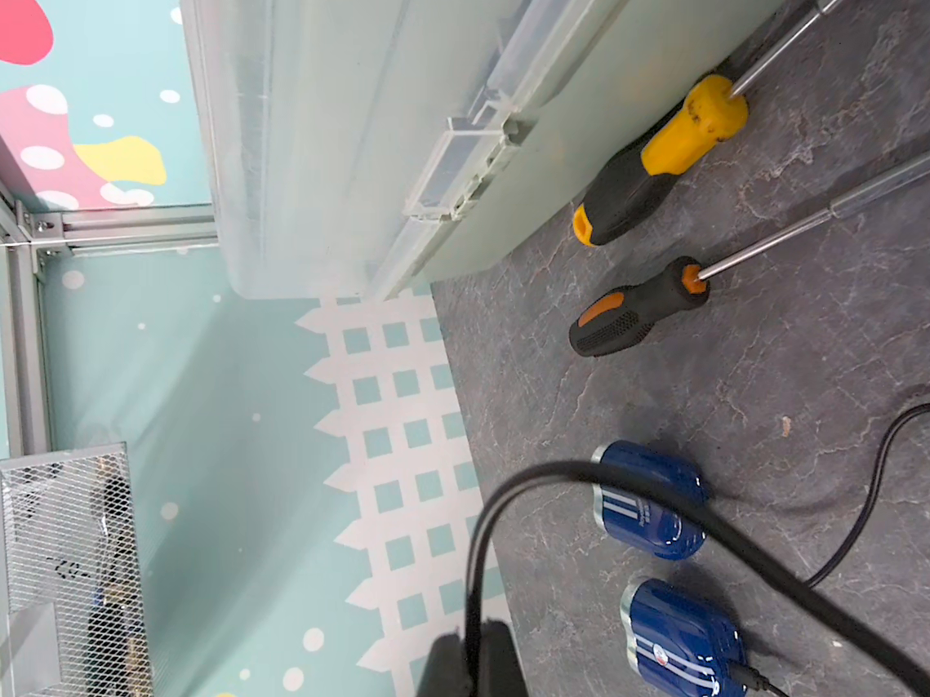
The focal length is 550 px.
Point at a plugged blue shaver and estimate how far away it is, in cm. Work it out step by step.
Pixel: (684, 640)
Edges: (659, 689), (707, 603)
Size in the image = sqrt((707 - 659)^2 + (689 - 603)^2) = 98 px
True size ≈ 5.5 cm
Depth = focal length * true size / size in the image = 550 * 5.5 / 98 = 30.9 cm
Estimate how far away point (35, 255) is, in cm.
56.5
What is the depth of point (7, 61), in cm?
41.3
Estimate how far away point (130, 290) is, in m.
0.609
